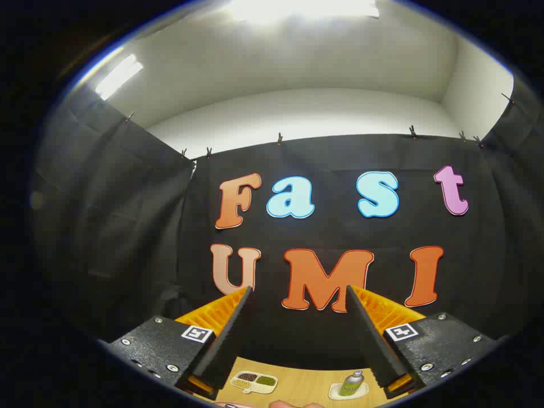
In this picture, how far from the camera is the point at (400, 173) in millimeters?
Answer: 667 mm.
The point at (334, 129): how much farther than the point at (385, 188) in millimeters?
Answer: 865 mm.
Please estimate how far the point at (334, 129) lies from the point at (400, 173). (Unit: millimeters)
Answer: 1083 mm.
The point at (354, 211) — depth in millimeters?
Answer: 693 mm.
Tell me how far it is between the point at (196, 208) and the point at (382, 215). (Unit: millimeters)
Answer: 987 mm.
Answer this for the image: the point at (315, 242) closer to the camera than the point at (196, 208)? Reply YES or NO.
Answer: YES.
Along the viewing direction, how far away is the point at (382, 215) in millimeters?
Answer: 637 mm.
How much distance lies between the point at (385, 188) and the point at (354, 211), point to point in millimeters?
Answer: 179 mm.
